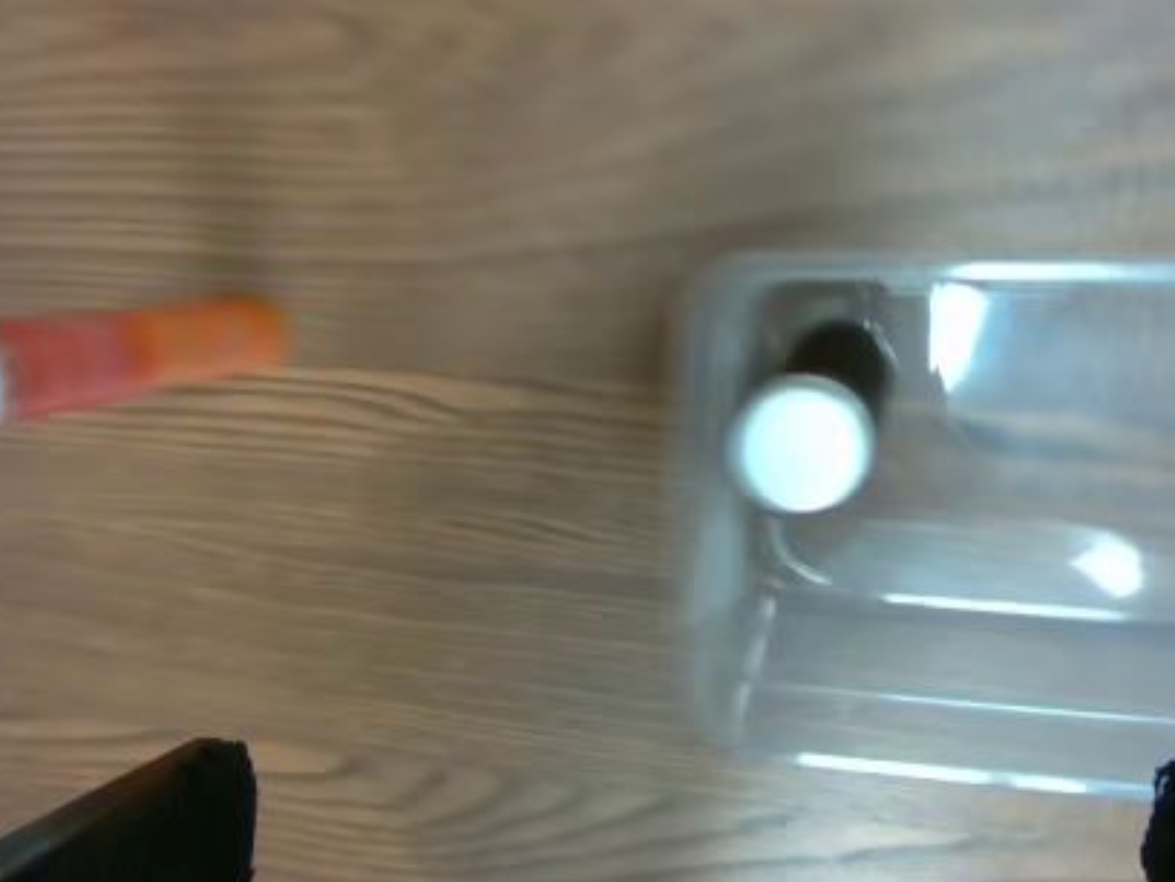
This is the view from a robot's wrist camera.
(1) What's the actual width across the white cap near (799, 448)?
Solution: about 33 mm
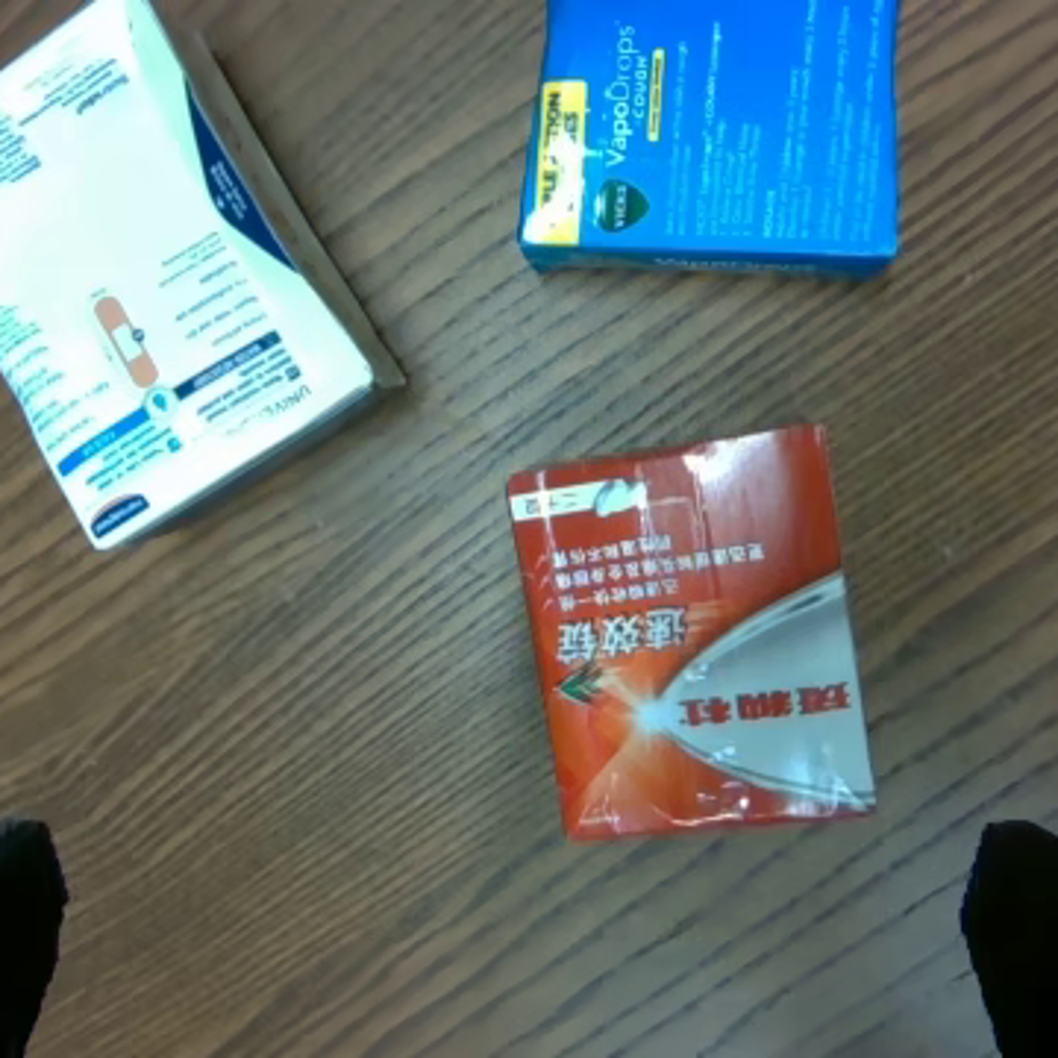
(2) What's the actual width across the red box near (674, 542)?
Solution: about 69 mm
